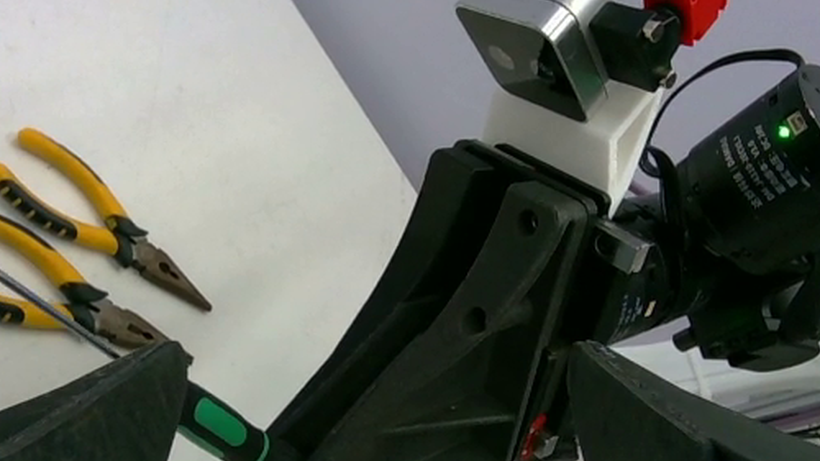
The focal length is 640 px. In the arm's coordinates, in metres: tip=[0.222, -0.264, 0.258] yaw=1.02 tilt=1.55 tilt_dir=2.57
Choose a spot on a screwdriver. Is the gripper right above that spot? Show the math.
Screwdriver: at (266, 460)
Spot straight below the gripper: (241, 420)
Gap right in the image ≈ 0.016 m
Gap up in the image ≈ -0.004 m
Image right, in the arm's axes = (cos(yaw), sin(yaw)) = (cos(1.02), sin(1.02)) = (0.523, 0.852)
Image up, in the arm's axes = (-sin(yaw), cos(yaw)) = (-0.852, 0.523)
Move = gap right × image right + gap up × image up = 0.016 × (0.523, 0.852) + (-0.004) × (-0.852, 0.523) = (0.012, 0.012) m
Target = tip + move = (0.222, -0.264) + (0.012, 0.012) = (0.234, -0.252) m
Length of the move = √(0.012² + 0.012²) = 0.017 m
Lined up (within 0.02 m)? 0.017 < 0.02, so yes
